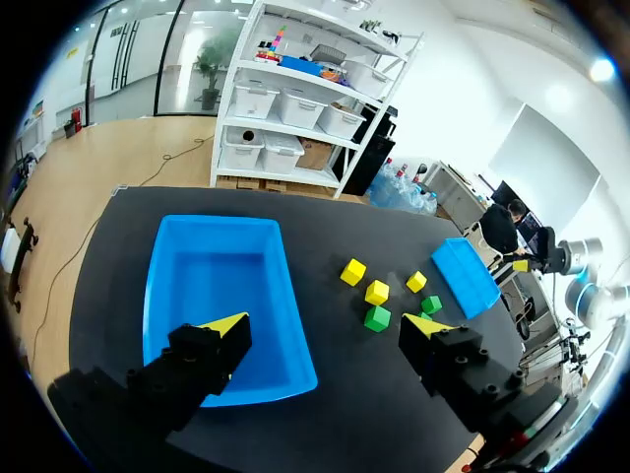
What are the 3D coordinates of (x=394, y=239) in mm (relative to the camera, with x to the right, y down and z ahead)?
(180, -3, 518)

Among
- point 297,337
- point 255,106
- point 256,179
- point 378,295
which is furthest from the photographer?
point 256,179

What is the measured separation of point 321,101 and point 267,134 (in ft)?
1.632

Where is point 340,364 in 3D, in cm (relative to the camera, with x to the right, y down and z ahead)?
(2.2, 17.4, 25.7)

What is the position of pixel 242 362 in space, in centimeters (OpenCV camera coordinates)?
(-10.0, 14.8, 20.8)

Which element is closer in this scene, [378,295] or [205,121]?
[378,295]

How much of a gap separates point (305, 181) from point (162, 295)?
1.580m

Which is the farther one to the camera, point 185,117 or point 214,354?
point 185,117

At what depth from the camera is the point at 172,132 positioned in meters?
1.659

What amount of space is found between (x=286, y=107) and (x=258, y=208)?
1.133 meters

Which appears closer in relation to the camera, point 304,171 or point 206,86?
point 304,171

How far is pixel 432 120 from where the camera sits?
1940mm

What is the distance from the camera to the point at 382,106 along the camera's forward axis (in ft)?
4.236

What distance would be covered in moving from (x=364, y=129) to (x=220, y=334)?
180.6cm

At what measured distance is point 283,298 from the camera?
0.235 m

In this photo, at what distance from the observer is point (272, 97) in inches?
42.48

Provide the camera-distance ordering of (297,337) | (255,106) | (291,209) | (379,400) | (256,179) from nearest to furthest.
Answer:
(297,337) → (379,400) → (291,209) → (255,106) → (256,179)

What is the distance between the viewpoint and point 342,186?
6.006 feet

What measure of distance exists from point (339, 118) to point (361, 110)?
1.688 feet

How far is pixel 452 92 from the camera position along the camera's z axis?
1.648m

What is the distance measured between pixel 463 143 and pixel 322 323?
3200 millimetres

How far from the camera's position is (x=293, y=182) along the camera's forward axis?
5.911 ft

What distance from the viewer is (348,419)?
201 millimetres
